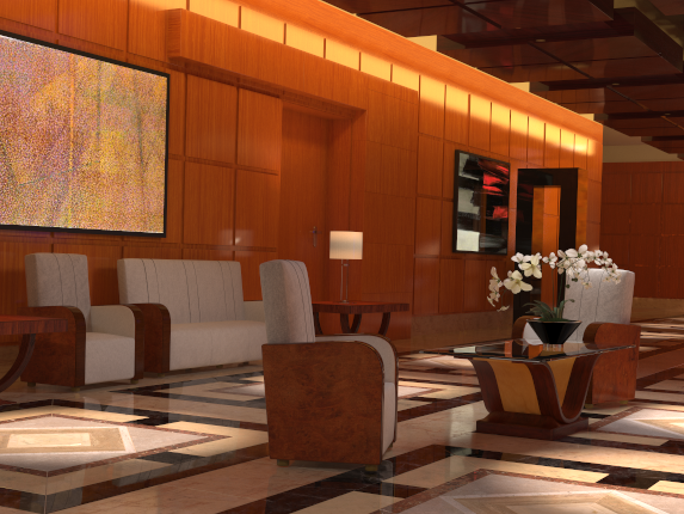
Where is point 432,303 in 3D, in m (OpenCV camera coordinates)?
(1.24, 0.63, 14.42)

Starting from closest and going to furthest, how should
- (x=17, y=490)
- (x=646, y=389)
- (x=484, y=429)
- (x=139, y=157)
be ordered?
1. (x=17, y=490)
2. (x=484, y=429)
3. (x=646, y=389)
4. (x=139, y=157)

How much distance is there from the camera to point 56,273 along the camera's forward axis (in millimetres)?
7803

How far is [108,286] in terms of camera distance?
8932 mm

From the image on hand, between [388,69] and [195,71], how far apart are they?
3.82 metres

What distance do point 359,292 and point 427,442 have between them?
6750 mm

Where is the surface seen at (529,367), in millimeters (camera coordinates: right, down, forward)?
(1042, 614, 5837)

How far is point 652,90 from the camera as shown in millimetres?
13589

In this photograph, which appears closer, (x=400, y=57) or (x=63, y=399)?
(x=63, y=399)

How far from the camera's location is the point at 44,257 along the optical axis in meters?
7.75

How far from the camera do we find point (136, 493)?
14.2 feet

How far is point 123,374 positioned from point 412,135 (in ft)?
21.7

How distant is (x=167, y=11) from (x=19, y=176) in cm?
235

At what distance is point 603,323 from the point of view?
23.7 ft

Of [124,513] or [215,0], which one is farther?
[215,0]

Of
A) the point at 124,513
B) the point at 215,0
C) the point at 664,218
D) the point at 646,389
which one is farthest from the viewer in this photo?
the point at 664,218

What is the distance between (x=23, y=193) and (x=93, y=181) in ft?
2.48

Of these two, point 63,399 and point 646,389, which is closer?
point 63,399

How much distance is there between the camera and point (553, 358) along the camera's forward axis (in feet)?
18.1

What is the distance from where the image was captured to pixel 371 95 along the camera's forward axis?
12492mm

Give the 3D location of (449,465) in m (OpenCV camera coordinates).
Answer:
(0.52, 1.00, 5.06)

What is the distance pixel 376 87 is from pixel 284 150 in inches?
59.5

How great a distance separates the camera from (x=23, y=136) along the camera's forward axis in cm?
804
